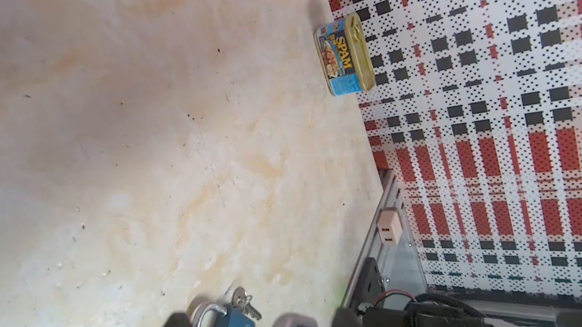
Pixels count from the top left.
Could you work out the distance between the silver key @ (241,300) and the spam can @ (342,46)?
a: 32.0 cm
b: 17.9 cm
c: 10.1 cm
a: 32.0 cm
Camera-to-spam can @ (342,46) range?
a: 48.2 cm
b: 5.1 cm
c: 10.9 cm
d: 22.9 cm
a: 48.2 cm
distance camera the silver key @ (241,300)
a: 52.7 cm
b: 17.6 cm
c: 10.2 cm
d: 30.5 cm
d: 30.5 cm
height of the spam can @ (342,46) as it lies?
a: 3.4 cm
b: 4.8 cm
b: 4.8 cm
